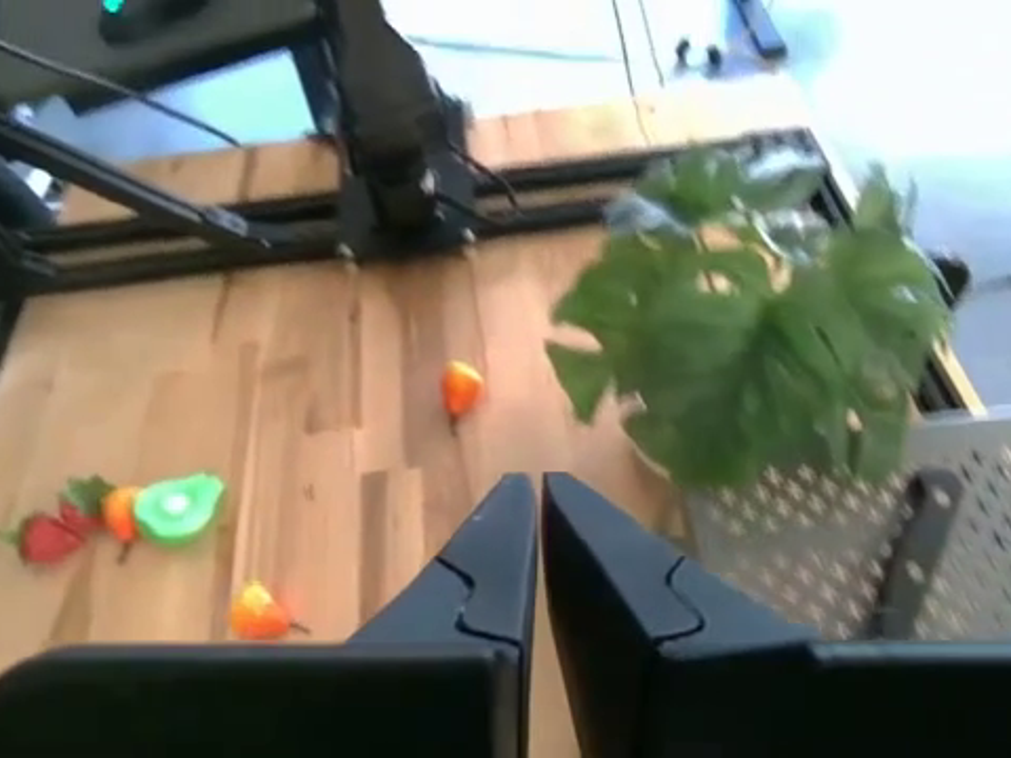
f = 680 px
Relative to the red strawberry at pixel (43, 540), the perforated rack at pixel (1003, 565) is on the right in the image.
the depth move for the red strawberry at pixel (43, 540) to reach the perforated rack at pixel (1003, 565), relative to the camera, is closer
